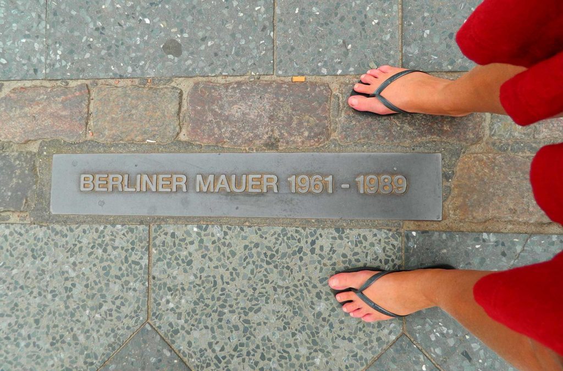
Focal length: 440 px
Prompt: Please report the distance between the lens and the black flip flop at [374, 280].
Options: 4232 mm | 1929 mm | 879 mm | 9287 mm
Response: 879 mm

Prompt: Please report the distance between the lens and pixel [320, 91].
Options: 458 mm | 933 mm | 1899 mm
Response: 933 mm

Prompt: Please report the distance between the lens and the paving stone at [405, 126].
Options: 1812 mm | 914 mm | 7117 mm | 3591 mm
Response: 914 mm

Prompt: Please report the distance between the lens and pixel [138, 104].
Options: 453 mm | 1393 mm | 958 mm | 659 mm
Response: 958 mm

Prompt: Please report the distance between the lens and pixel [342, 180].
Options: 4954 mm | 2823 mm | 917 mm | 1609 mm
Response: 917 mm

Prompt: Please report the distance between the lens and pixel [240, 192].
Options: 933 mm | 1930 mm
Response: 933 mm

